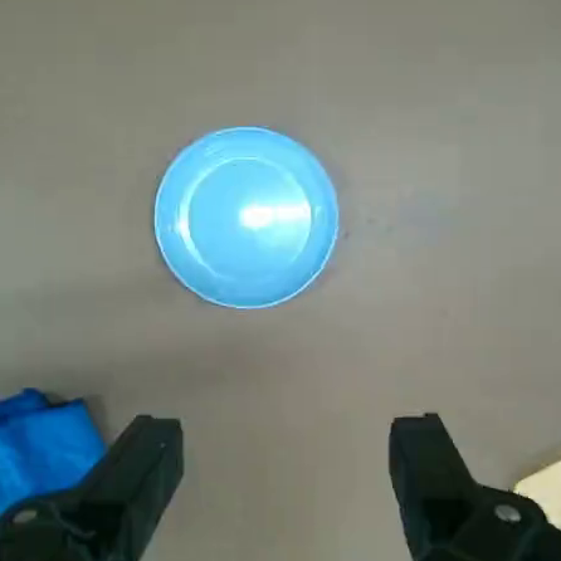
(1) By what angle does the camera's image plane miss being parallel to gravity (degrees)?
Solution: Approximately 84°.
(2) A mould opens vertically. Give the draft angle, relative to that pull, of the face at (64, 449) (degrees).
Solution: Approximately 82°.
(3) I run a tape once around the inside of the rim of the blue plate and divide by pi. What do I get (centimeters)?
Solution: Approximately 18 centimetres.
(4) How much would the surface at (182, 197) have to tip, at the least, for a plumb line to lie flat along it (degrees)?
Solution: Approximately 64°.
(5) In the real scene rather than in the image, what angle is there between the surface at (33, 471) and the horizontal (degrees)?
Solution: Approximately 30°.
